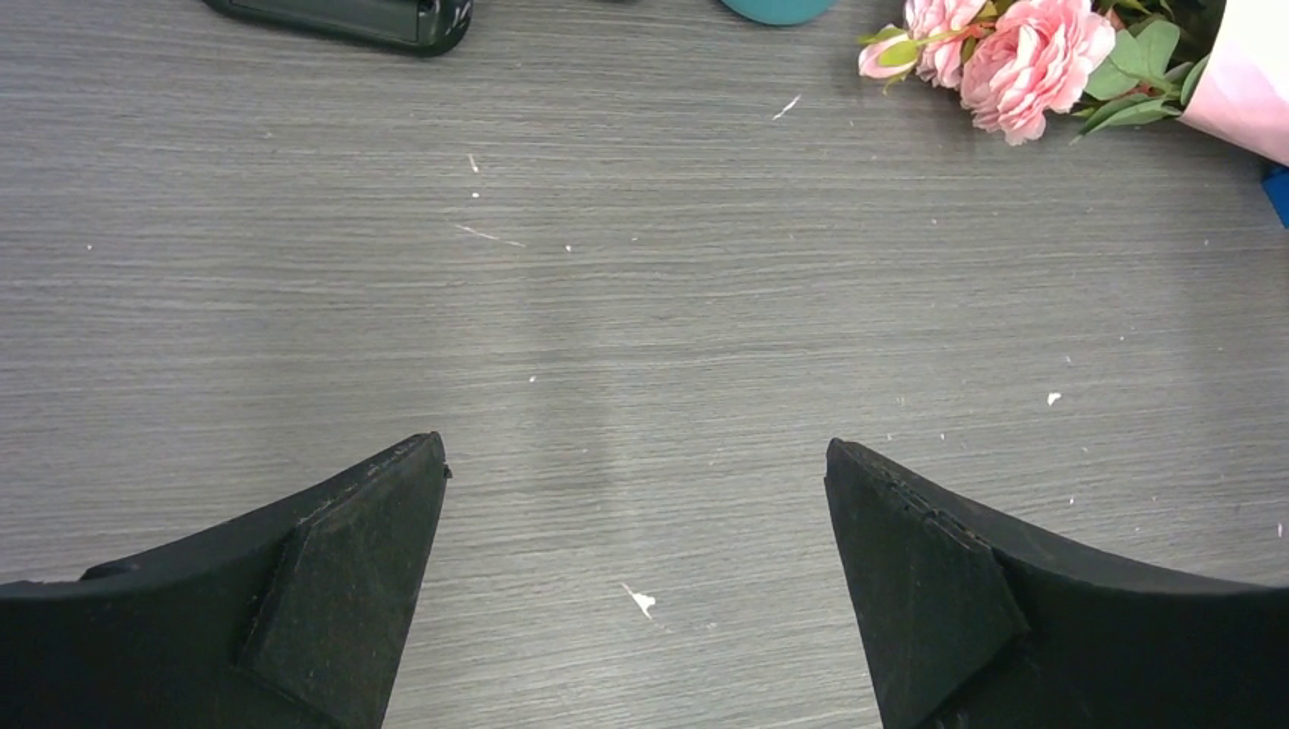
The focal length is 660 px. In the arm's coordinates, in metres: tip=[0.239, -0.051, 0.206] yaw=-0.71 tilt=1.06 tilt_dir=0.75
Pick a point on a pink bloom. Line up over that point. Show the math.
Pink bloom: at (1031, 64)
Where the gripper would land: (562, 466)
Offset right in the image: about 0.239 m
Offset up in the image: about 0.212 m
Image right, in the arm's axes = (cos(yaw), sin(yaw)) = (cos(-0.71), sin(-0.71)) = (0.758, -0.652)
Image up, in the arm's axes = (-sin(yaw), cos(yaw)) = (0.652, 0.758)
Move = offset right * image right + offset up * image up = 0.239 * (0.758, -0.652) + 0.212 * (0.652, 0.758) = (0.319, 0.005) m
New position = tip + move = (0.239, -0.051) + (0.319, 0.005) = (0.558, -0.046) m
Length of the move = sqrt(0.319^2 + 0.005^2) = 0.319 m
Lined up to begin with (within 0.02 m)? 0.319 >= 0.02, so no
